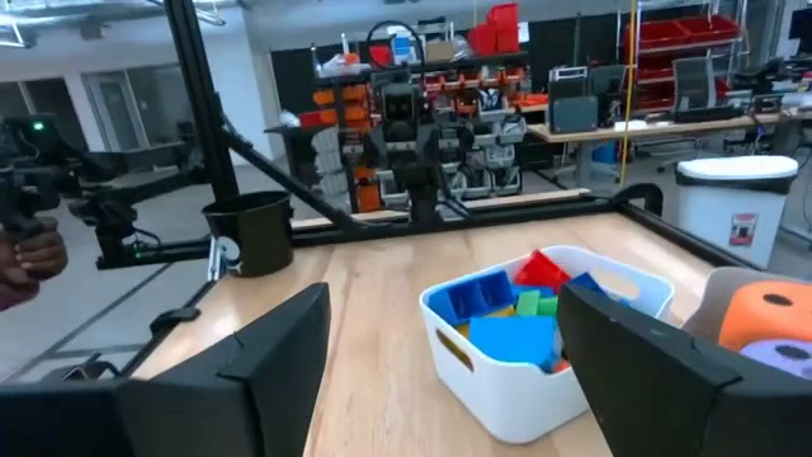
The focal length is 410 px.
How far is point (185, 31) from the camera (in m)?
0.685
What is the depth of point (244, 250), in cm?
64.1
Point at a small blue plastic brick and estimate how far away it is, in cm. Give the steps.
Position in the image: (511, 338)
Edge pixels: (472, 344), (553, 344)
Apparent span = 553 - 472 = 81 px
Actual span ≈ 5.9 cm
Distance from the camera = focal length · actual span / apparent span = 410 · 5.9 / 81 = 29.9 cm
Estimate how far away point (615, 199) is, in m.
0.771
